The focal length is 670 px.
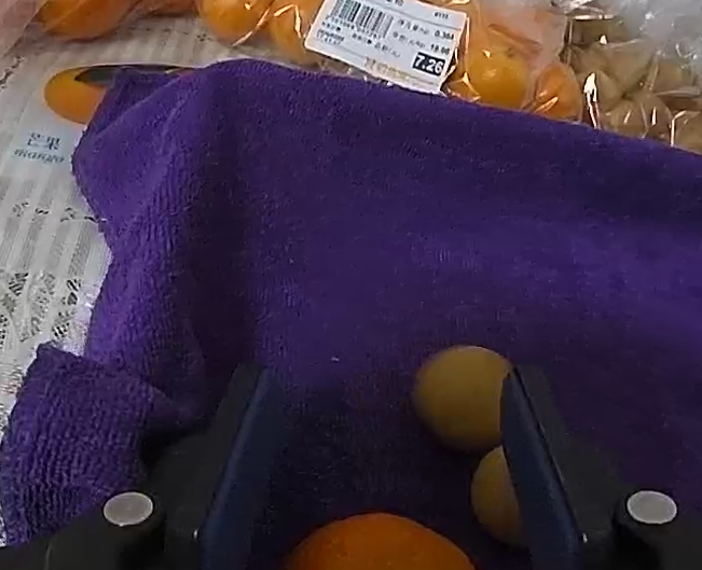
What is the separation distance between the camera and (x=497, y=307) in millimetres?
192

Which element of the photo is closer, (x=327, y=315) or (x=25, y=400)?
(x=25, y=400)

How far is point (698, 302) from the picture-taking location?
0.21 meters

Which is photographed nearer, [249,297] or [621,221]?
[249,297]

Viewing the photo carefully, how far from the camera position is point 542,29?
0.870 feet

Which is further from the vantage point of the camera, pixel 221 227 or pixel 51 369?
pixel 221 227

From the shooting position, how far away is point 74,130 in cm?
20.4

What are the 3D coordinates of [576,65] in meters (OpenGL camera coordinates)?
(0.102, 0.098, -0.277)

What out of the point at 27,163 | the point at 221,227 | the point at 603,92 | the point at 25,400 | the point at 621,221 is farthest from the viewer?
the point at 603,92

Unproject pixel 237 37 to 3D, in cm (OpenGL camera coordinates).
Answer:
(-4.8, 10.1, -25.7)

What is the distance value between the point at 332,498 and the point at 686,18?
0.26 meters

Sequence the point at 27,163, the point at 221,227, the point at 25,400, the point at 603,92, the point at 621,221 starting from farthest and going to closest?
the point at 603,92
the point at 621,221
the point at 27,163
the point at 221,227
the point at 25,400

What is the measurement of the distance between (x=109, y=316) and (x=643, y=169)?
182mm

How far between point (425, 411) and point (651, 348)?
0.09m

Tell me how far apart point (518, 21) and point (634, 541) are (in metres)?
0.24

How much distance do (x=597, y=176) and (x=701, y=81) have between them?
0.327 ft

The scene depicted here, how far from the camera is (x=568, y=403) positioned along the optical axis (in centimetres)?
17.4

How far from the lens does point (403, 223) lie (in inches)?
7.90

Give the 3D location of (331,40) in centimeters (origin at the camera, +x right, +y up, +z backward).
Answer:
(-0.8, 9.6, -24.9)

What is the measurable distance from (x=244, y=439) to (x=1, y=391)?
0.08 m

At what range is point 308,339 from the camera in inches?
6.69

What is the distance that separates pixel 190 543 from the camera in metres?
0.07

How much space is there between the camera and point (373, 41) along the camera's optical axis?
0.25 meters
